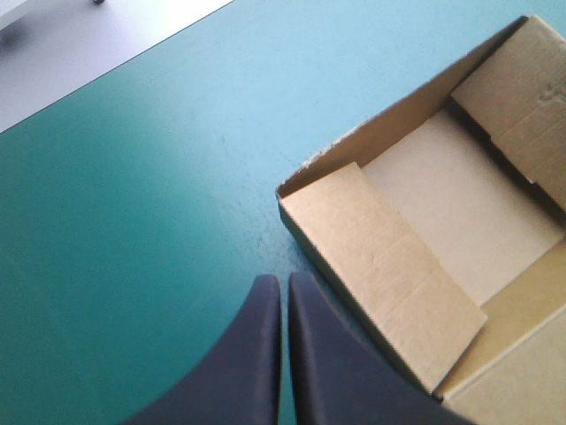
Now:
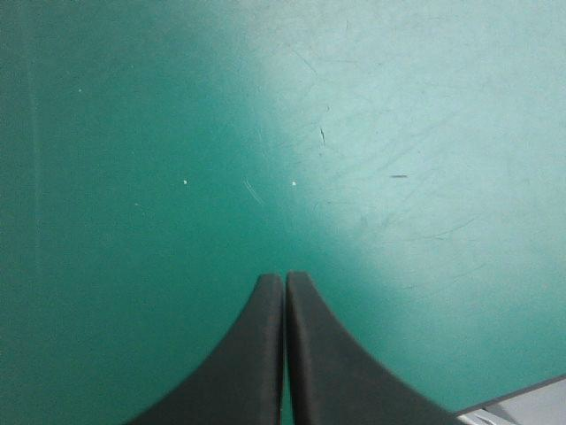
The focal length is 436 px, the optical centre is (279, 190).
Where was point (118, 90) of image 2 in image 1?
out of view
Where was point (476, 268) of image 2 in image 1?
out of view
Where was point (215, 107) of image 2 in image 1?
out of view
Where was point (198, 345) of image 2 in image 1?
out of view
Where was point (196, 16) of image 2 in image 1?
out of view
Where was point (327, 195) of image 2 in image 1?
out of view
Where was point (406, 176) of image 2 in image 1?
out of view
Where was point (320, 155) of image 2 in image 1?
out of view
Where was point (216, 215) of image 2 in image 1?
out of view
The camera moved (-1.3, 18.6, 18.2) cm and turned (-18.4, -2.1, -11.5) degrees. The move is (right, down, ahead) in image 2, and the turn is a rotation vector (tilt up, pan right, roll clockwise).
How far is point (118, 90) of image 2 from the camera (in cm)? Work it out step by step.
Same point in image 1: out of view, so can't triangulate
Depth ≈ 27.9 cm
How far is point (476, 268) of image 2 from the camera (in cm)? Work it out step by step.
Same point in image 1: out of view, so can't triangulate
Depth ≈ 24.0 cm
